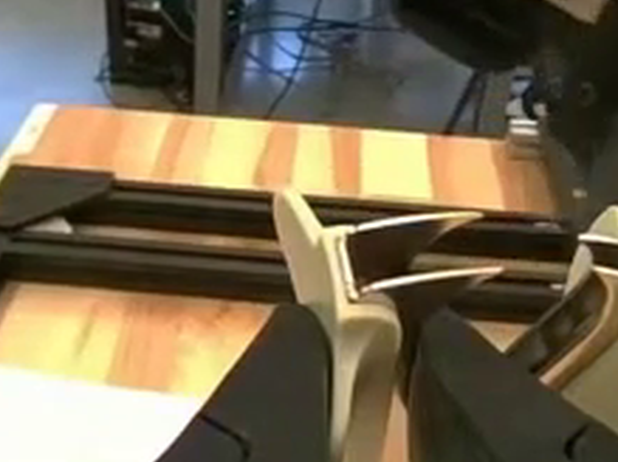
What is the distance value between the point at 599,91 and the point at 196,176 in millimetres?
375

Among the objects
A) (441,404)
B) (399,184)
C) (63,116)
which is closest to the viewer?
(441,404)

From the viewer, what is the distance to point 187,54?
217.8 cm

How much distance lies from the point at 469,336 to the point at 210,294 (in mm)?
375

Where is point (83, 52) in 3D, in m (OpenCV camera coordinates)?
(-0.609, -0.484, 2.432)

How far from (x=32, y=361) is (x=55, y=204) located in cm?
9.6

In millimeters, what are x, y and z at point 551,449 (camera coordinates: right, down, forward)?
(19, 17, 71)

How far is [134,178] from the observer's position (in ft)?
1.789

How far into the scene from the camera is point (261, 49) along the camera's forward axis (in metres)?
2.353

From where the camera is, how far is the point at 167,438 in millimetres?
304

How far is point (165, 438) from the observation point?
11.97 inches

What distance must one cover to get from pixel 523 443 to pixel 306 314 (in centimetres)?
3.5

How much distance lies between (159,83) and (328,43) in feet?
1.530

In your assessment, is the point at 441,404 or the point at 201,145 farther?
the point at 201,145

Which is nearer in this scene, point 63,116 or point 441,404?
point 441,404

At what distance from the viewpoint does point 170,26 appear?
2.164m

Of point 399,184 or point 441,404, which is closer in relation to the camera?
point 441,404

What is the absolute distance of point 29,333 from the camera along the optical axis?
1.424ft

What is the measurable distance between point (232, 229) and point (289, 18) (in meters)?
2.074

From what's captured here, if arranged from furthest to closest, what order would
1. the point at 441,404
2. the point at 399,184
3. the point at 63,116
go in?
the point at 63,116, the point at 399,184, the point at 441,404

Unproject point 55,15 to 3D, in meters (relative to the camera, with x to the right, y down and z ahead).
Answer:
(-0.738, -0.627, 2.610)

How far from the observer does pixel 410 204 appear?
0.528 metres

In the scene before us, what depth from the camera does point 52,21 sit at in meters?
2.572
